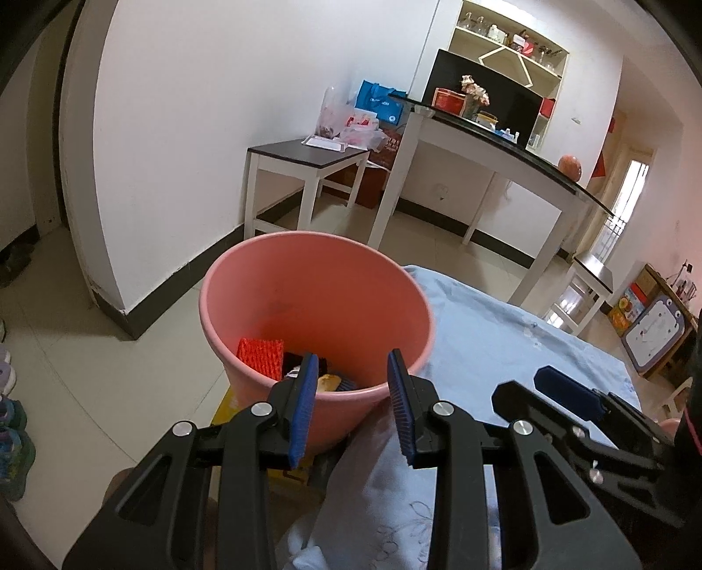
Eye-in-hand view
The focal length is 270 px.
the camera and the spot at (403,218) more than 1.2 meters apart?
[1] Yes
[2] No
1
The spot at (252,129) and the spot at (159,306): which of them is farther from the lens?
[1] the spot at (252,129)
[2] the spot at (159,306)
1
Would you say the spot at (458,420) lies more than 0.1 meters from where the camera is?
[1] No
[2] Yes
1
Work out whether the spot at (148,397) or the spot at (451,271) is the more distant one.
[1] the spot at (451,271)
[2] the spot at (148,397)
1
